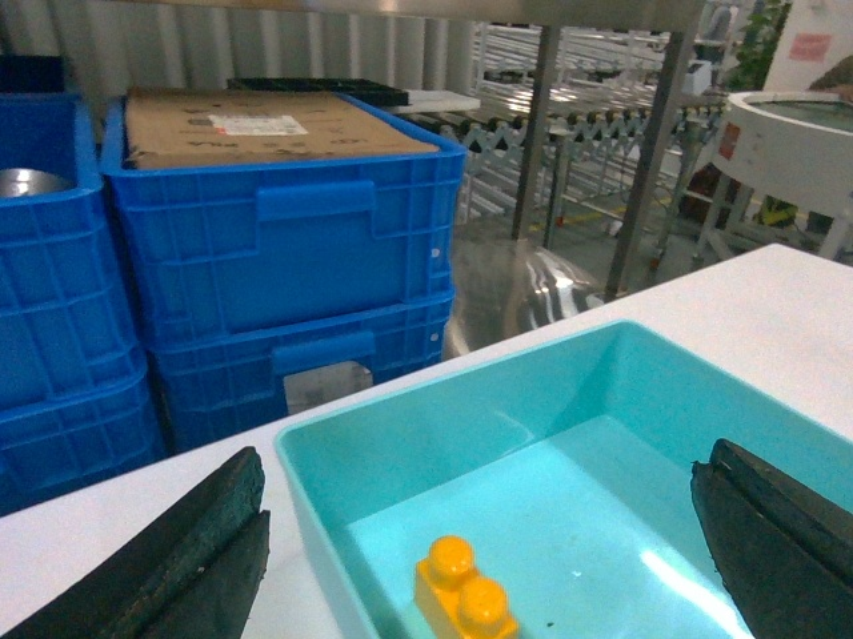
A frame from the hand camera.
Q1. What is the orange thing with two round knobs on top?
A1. It looks like a toy building brick.

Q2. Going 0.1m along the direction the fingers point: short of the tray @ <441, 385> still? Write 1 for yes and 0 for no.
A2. 1

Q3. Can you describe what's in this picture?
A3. Two dark gripper fingers hover over a teal bin with an orange toy brick in it on a white table, with blue crates and metal racks behind.

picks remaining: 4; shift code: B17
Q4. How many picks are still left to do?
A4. There are 4 picks remaining.

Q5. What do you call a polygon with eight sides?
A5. A polygon with eight sides is called an octagon.

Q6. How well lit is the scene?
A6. Bright, with some glare

